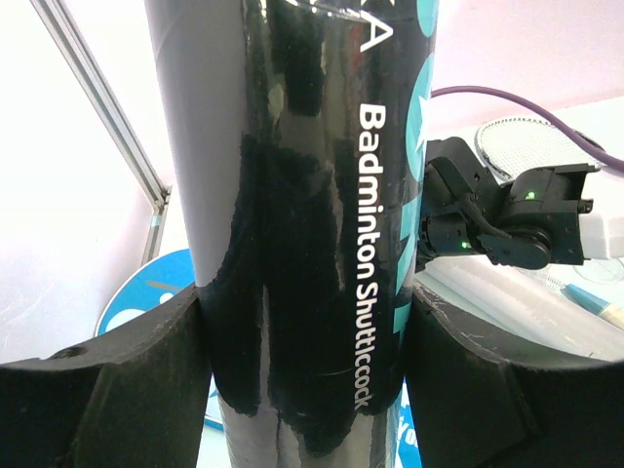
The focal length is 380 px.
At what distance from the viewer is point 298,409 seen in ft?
0.332

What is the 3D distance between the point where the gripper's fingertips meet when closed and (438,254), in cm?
28.5

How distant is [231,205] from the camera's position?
8.3 centimetres

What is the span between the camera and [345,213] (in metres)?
0.082

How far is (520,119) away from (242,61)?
850 millimetres

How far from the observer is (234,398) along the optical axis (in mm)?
109

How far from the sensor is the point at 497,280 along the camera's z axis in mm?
464

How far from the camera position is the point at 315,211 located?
8.0 cm

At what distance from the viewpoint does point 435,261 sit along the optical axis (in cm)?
50.8

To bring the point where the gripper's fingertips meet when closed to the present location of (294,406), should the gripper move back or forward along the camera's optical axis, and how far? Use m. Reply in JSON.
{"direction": "back", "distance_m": 0.049}

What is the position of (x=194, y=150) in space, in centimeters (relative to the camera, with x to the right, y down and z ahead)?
(-2.6, -1.9, 8.3)

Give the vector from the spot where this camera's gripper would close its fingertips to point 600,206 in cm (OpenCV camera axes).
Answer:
(21.0, -4.0, 12.6)

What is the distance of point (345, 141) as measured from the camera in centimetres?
7.6

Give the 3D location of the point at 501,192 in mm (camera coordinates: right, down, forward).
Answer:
(172, -41, 350)

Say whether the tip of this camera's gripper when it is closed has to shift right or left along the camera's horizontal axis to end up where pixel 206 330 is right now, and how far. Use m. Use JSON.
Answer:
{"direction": "left", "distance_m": 0.031}

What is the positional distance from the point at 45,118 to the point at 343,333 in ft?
1.958

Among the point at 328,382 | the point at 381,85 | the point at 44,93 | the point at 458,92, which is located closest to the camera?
the point at 381,85

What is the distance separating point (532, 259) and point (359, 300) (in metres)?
0.277

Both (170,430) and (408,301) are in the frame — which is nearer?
(170,430)

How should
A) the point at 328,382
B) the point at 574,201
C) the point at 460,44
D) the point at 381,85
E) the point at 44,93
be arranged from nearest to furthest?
the point at 381,85 < the point at 328,382 < the point at 574,201 < the point at 44,93 < the point at 460,44

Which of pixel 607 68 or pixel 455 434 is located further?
pixel 607 68

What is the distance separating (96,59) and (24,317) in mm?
428

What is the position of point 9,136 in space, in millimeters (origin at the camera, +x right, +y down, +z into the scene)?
(-364, -119, 448)

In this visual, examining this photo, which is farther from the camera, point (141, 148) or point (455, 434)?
point (141, 148)

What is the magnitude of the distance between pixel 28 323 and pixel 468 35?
2.599 ft

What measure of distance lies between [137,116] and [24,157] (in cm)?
26.0

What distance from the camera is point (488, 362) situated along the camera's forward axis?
0.222 ft
